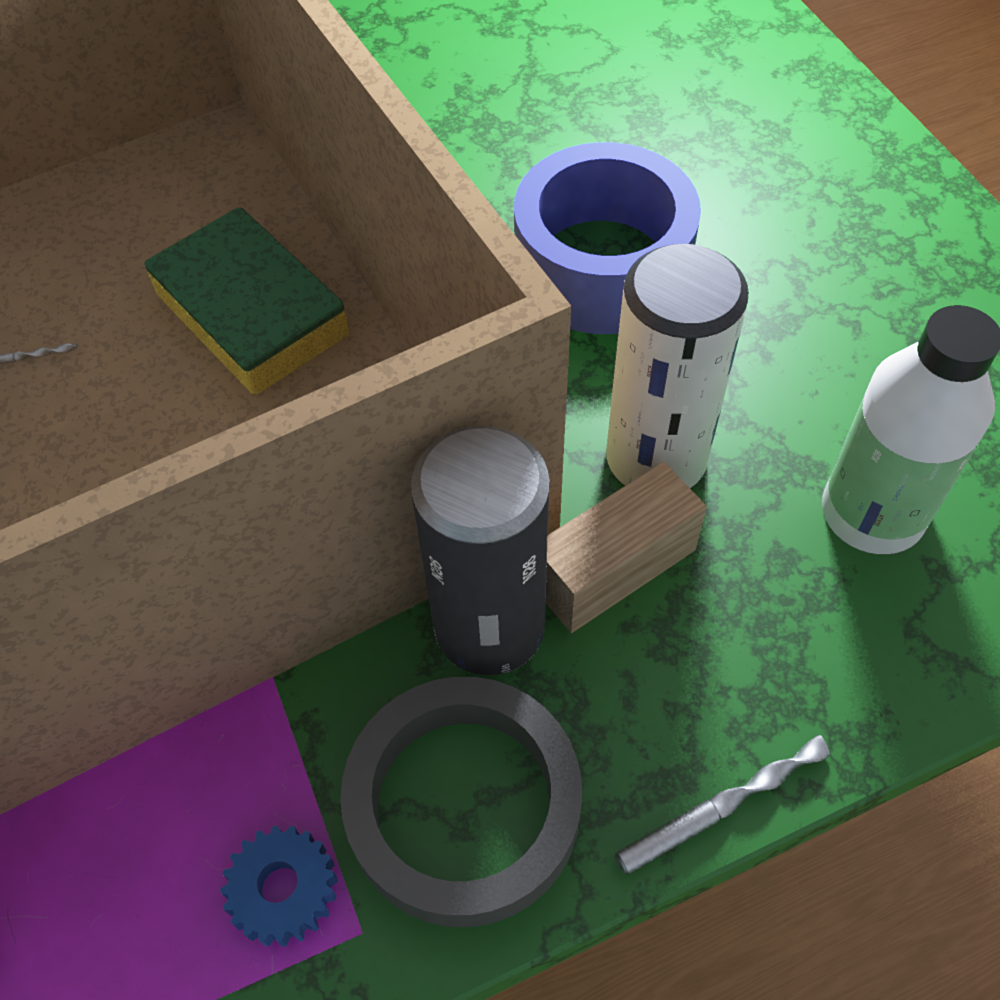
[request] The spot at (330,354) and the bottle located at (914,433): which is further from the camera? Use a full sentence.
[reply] Comparing the bottle located at (914,433) and the spot at (330,354), the more distant object is the spot at (330,354).
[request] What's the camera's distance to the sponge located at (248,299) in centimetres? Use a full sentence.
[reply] Seen from the camera, the sponge located at (248,299) lies at a depth of 61.2 cm.
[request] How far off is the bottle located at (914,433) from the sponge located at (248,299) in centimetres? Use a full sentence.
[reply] The estimated distance from the bottle located at (914,433) to the sponge located at (248,299) is 35.2 cm.
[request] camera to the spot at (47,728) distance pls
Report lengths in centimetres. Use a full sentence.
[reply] The image puts the spot at (47,728) at a depth of 46.0 cm.
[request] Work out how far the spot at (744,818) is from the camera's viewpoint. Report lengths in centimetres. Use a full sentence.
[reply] The spot at (744,818) sits 48.8 cm from the camera.
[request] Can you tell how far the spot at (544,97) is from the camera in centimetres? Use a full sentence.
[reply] The image puts the spot at (544,97) at a depth of 74.1 cm.
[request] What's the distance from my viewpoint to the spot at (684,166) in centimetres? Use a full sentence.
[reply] From the viewpoint of this photo, the spot at (684,166) is 70.4 cm away.
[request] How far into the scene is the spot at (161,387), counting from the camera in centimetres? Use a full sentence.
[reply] The z-distance from the camera to the spot at (161,387) is 61.6 cm.
